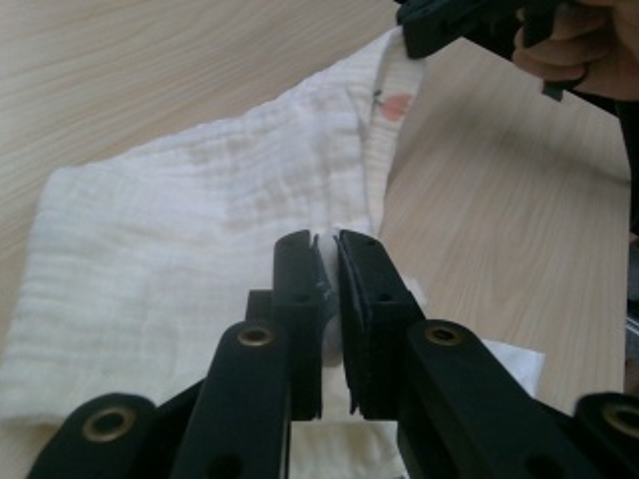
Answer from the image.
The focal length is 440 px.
The camera sees the fabric at pixel <190, 218> at a depth of 0.177 m.
The camera sees the surface at <422, 344> at a depth of 0.068 m.
The camera sees the surface at <470, 280> at a depth of 0.251 m.
The camera sees the surface at <596, 332> at a depth of 0.255 m.
The camera sees the surface at <520, 334> at a depth of 0.237 m.
